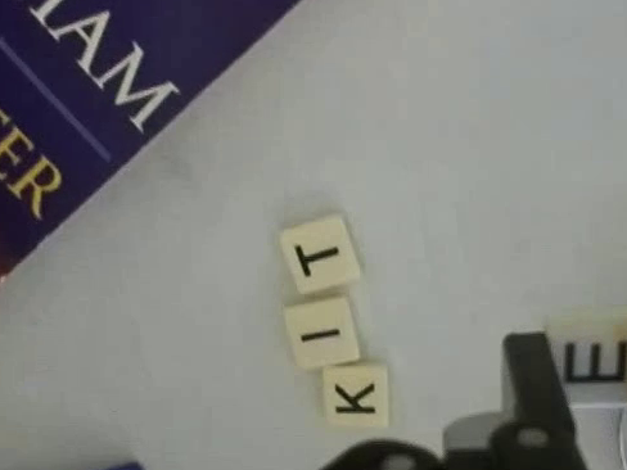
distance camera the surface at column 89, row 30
roughly 23.0 cm
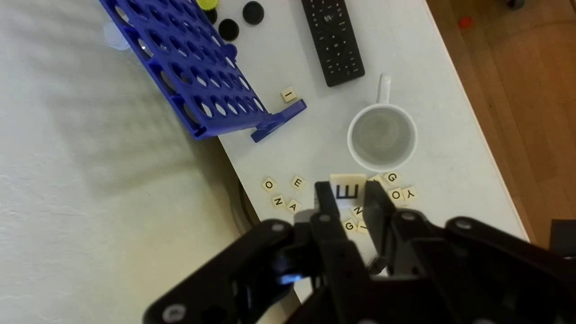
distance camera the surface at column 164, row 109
roughly 53.7 cm
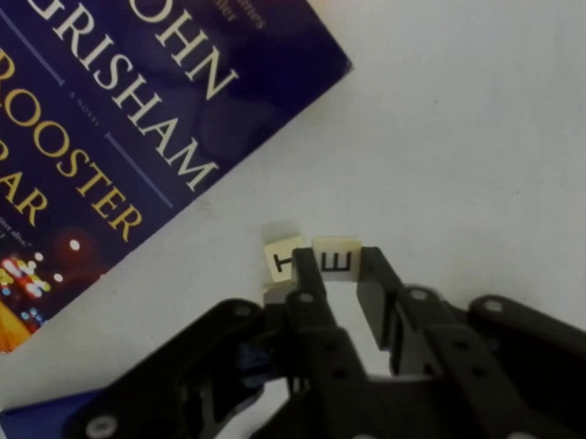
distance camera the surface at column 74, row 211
roughly 17.2 cm
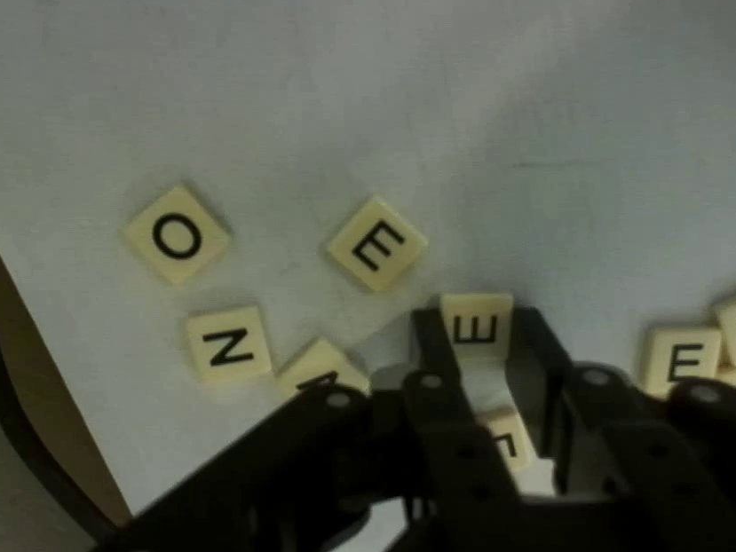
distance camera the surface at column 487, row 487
roughly 8.9 cm
